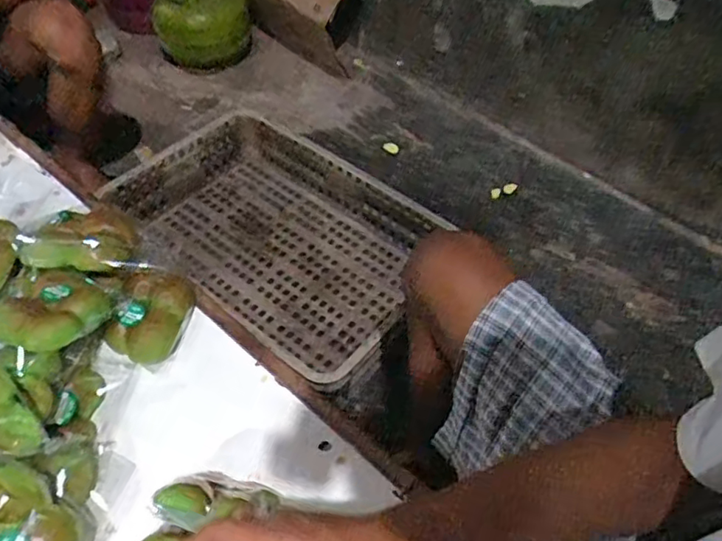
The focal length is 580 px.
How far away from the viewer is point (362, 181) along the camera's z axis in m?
1.14

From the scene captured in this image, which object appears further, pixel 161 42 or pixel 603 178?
pixel 161 42

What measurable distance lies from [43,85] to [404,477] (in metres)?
1.02

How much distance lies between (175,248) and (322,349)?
1.163 ft

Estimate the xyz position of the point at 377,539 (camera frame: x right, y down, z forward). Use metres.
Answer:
(0.011, 0.179, 0.389)

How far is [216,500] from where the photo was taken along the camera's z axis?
0.54m

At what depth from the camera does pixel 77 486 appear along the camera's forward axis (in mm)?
582

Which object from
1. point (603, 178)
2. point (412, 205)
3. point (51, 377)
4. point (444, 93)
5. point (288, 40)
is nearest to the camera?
point (51, 377)

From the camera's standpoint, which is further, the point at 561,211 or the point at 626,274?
the point at 561,211

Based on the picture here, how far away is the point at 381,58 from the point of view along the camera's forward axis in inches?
53.57

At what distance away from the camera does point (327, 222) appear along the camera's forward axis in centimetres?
119.5

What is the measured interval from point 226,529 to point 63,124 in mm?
1077

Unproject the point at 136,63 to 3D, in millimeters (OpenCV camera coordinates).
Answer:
(-603, -555, 1553)

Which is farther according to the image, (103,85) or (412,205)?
(103,85)

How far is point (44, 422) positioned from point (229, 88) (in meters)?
1.10

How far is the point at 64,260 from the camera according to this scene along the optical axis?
0.70 m

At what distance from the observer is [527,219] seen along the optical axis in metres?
1.32

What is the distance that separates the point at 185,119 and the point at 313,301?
0.58m

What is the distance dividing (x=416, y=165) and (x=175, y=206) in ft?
1.81

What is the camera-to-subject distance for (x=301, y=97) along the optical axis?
4.872ft

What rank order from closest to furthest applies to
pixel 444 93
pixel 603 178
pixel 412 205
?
pixel 412 205 → pixel 603 178 → pixel 444 93

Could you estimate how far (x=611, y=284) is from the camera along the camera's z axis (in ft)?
3.74

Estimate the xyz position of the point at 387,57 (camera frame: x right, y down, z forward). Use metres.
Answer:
(0.062, -0.496, 1.343)
